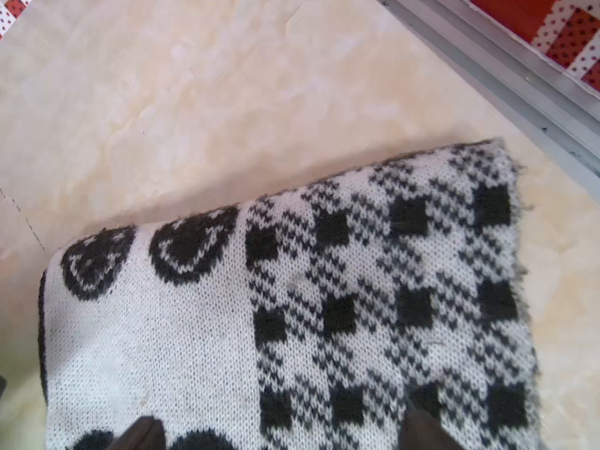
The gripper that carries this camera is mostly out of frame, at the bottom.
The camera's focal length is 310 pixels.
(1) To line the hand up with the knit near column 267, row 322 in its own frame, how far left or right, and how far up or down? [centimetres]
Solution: Left by 0.5 cm, down by 2.3 cm.
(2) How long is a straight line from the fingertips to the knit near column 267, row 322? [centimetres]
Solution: 9.0 cm.
